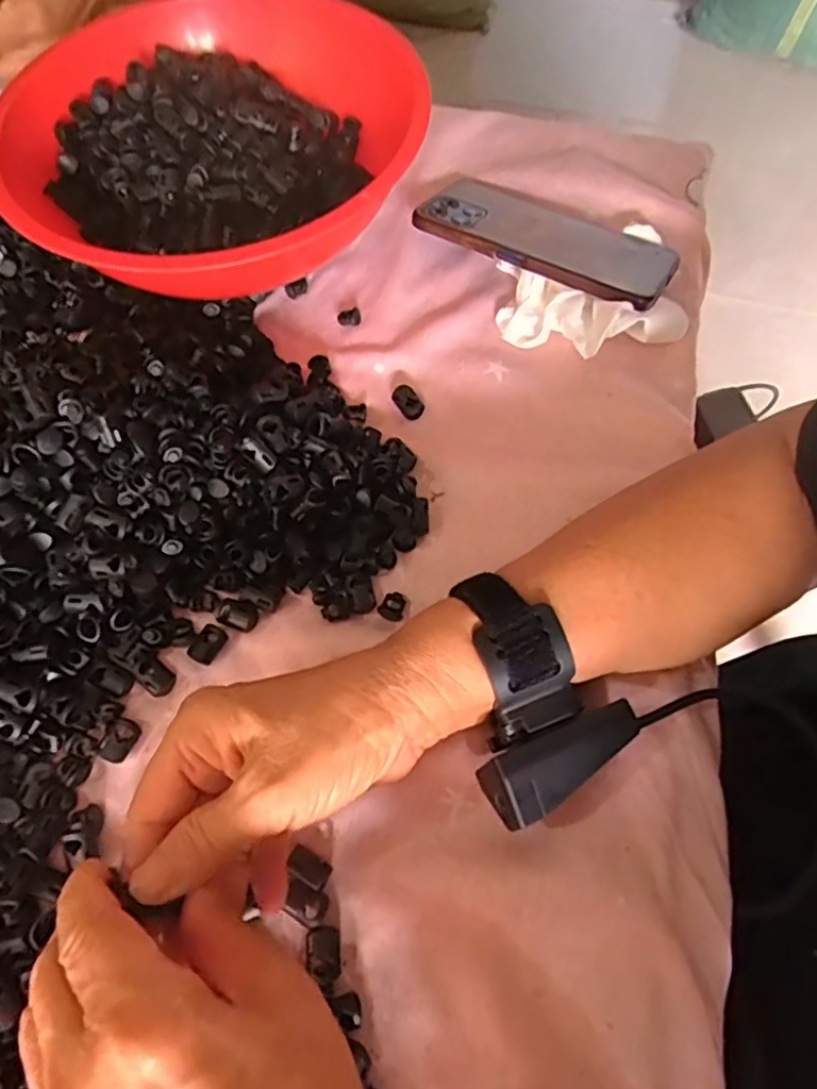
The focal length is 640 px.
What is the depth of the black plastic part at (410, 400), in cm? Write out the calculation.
Edges: (396, 386), (419, 418)
Actual span parallel to the image plane ≈ 2.3 cm
Apparent span = √((419 − 396)² + (418 − 386)²) = 39 px
Depth = focal length × actual span ÷ apparent span = 640 × 2.3 ÷ 39 = 37.7 cm
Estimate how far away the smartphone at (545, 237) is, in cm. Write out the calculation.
Edges: (428, 198), (666, 288)
Actual span parallel to the image plane ≈ 16.4 cm
Apparent span = √((666 − 428)² + (288 − 198)²) = 254 px
Depth = focal length × actual span ÷ apparent span = 640 × 16.4 ÷ 254 = 41.3 cm
